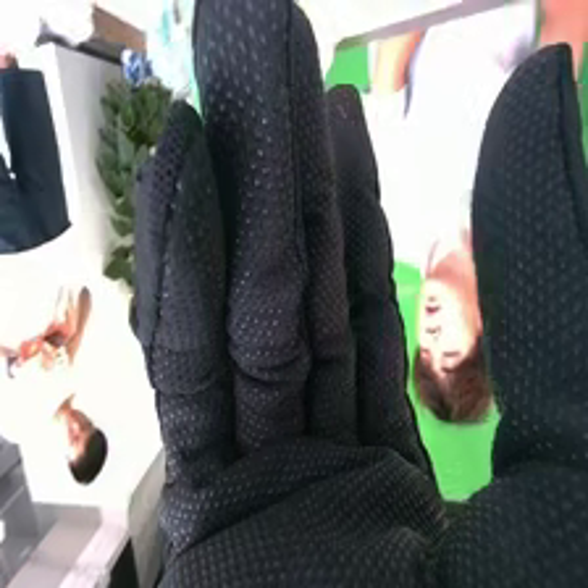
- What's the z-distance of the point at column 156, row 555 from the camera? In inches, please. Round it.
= 116
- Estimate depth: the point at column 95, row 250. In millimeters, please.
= 2436
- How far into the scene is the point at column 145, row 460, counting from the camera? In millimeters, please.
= 2840
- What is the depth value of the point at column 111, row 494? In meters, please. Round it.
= 2.62
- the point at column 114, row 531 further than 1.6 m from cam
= yes
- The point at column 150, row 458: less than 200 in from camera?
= yes
